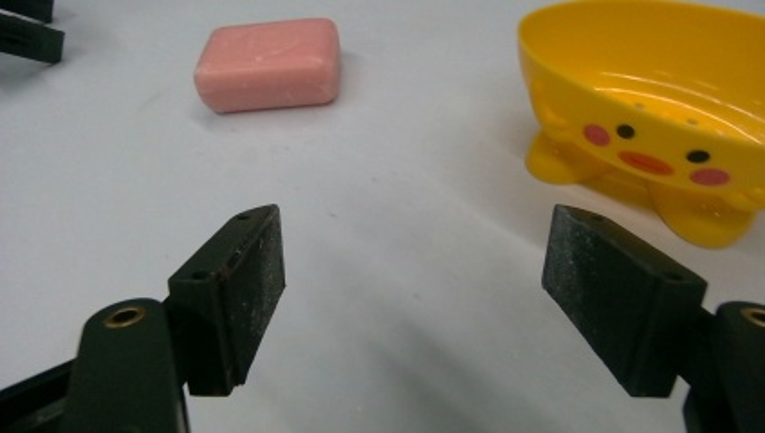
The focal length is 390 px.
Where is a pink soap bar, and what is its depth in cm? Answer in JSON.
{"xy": [269, 62], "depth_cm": 20.7}
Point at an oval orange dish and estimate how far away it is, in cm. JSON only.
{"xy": [645, 69], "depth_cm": 16.8}
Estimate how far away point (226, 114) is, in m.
0.229
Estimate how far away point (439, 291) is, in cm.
15.4
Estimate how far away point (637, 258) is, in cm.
7.0
